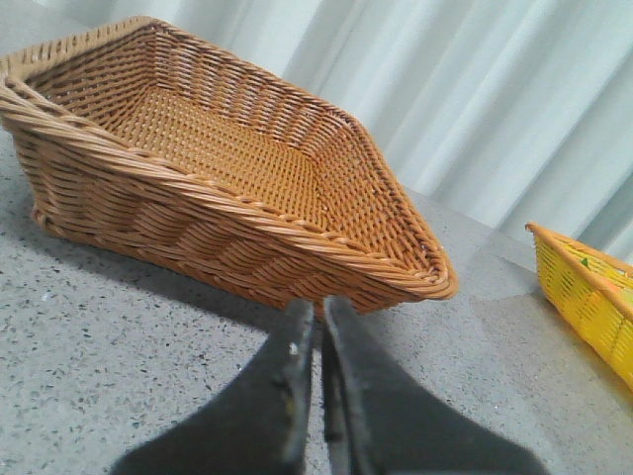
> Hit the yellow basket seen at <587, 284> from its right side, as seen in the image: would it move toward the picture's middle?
yes
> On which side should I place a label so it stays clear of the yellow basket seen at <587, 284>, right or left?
left
